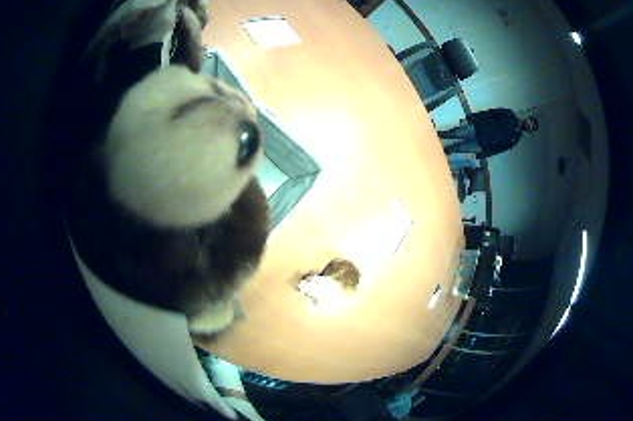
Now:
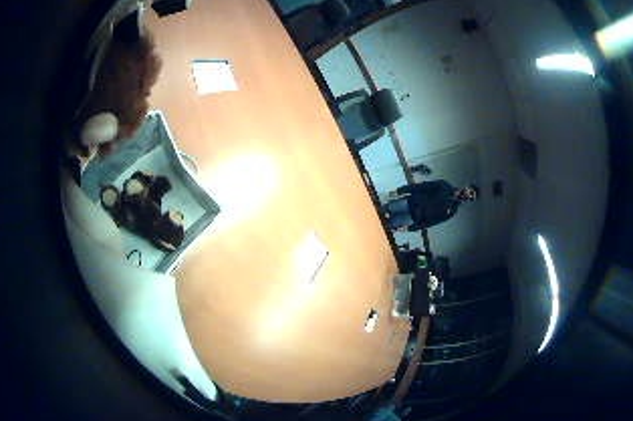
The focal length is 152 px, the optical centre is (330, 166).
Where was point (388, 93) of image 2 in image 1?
[458, 43]
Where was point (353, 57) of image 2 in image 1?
[405, 12]
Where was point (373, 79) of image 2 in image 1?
[432, 33]
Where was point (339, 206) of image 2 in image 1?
[422, 170]
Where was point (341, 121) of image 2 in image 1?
[412, 77]
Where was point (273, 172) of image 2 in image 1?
[357, 128]
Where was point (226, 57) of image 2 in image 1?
[280, 13]
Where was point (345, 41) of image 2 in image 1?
out of view
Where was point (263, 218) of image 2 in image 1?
[351, 182]
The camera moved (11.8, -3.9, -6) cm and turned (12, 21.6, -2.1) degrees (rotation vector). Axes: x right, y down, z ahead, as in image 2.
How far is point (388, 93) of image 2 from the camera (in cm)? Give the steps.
Match in image 1: (458, 43)
Lens distortion: too large to triangulate
Depth by eye ≈ 104.1 cm
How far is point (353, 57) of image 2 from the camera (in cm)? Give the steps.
Match in image 1: (405, 12)
Lens distortion: too large to triangulate
Depth by eye ≈ 225.5 cm
